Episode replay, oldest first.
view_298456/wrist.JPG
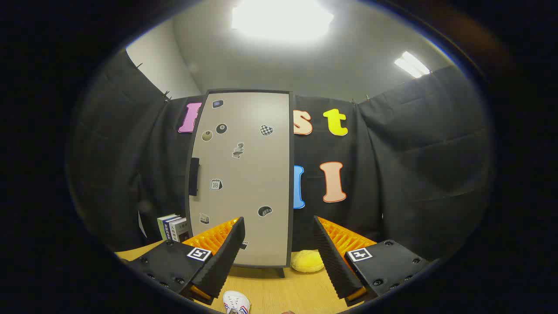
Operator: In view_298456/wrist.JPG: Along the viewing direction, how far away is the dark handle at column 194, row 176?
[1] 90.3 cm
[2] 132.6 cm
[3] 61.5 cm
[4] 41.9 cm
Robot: 4
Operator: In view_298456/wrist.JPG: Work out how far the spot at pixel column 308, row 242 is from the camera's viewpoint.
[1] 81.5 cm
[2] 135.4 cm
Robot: 1
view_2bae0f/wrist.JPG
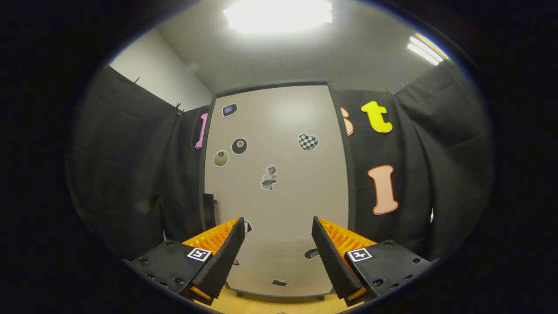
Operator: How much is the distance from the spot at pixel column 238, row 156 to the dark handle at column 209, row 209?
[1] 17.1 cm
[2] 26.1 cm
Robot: 1
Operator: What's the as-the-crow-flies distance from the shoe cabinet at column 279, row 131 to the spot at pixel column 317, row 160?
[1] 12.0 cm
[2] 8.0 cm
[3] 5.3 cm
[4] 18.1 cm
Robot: 1
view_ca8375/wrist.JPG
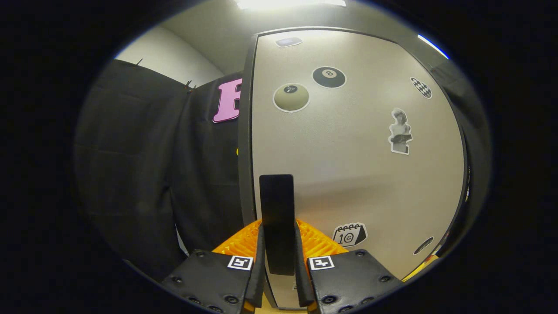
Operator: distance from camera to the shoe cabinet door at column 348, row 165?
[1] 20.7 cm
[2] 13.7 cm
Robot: 2
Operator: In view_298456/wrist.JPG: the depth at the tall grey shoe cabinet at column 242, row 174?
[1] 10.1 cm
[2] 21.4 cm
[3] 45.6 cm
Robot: 3
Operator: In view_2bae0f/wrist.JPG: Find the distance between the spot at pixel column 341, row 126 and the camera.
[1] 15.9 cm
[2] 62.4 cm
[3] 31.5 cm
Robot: 3
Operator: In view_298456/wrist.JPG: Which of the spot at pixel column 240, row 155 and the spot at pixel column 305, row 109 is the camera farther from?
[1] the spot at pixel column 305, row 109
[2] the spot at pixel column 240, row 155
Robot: 1
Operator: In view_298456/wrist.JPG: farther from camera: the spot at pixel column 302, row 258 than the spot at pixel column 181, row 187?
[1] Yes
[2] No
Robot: 2
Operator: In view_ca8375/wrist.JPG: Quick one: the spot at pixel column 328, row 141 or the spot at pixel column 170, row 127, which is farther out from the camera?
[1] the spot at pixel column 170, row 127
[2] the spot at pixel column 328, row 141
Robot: 1
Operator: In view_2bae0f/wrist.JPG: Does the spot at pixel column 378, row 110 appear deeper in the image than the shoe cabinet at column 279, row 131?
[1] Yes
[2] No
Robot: 1
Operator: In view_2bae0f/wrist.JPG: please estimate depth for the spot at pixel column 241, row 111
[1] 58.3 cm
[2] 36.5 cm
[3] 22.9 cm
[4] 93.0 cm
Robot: 2
